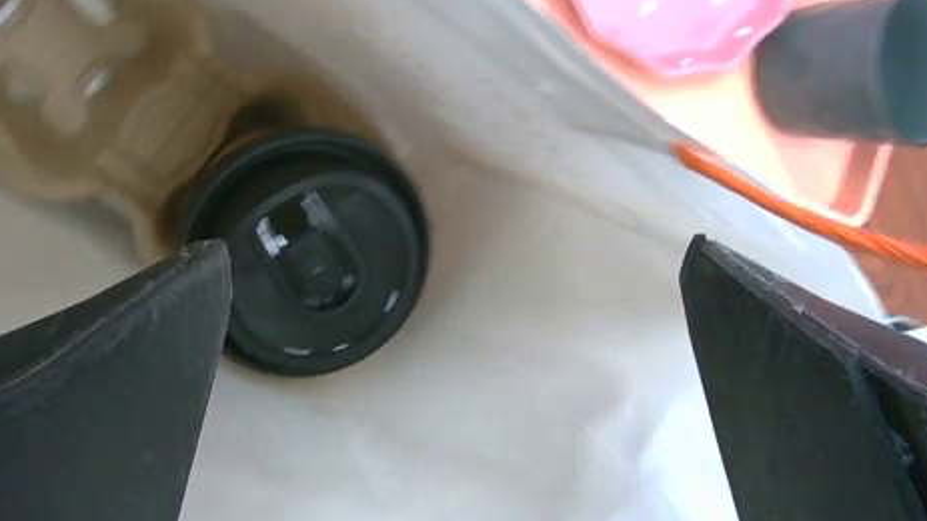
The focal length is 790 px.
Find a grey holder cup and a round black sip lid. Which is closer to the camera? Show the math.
Grey holder cup: pixel (869, 69), depth ~ 42.7 cm
Round black sip lid: pixel (317, 217), depth ~ 26.2 cm
Depths: 26.2 < 42.7
Closer: round black sip lid
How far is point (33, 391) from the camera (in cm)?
8.1
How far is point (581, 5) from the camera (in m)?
0.42
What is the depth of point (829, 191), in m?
0.54
